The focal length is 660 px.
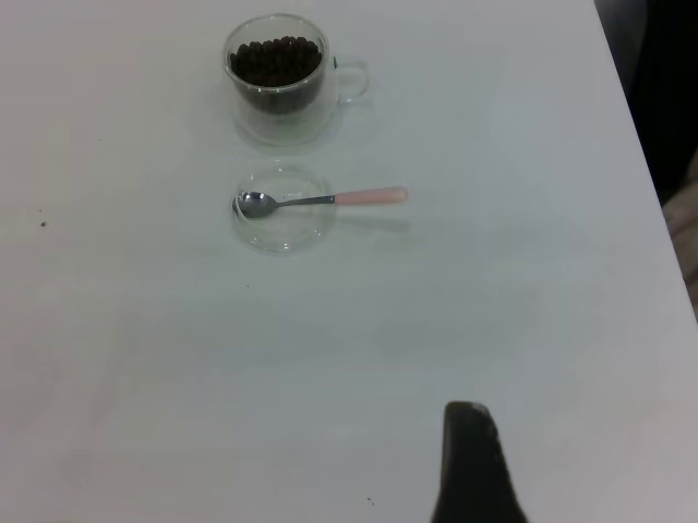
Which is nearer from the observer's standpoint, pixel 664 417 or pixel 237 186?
pixel 664 417

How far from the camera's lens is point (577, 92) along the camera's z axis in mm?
611

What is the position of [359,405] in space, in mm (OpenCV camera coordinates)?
(11, 99, 475)

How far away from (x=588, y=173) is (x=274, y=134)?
0.894 feet

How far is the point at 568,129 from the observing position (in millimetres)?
591

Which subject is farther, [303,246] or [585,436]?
[303,246]

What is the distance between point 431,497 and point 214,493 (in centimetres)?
14.5

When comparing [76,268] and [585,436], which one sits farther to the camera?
[76,268]

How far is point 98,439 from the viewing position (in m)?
0.468

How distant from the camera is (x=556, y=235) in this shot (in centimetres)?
53.8

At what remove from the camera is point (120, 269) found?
534mm

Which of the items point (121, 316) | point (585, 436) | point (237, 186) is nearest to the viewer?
point (585, 436)

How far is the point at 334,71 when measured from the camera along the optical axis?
0.633 m

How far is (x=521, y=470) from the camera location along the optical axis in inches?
17.75

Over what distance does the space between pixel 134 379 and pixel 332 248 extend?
181 mm

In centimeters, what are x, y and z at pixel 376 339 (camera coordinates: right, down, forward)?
(2.5, 5.4, 49.9)

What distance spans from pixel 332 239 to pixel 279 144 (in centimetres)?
11.1

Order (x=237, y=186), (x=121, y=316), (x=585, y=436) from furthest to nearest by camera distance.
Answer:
(x=237, y=186), (x=121, y=316), (x=585, y=436)

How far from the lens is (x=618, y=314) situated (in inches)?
19.81

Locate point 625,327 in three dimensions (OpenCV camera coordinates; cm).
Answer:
(21.0, 4.5, 49.8)

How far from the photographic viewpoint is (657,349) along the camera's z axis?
0.489m

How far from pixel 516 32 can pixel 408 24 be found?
0.344 feet

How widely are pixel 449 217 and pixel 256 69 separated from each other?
202mm
